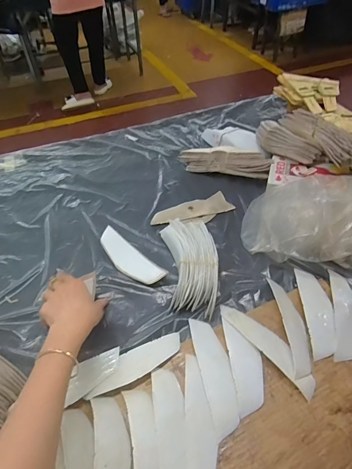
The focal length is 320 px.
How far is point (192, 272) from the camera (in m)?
0.536
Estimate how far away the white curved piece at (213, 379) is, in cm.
45.5
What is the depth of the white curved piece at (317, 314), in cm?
51.8
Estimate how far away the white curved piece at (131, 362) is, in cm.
46.4
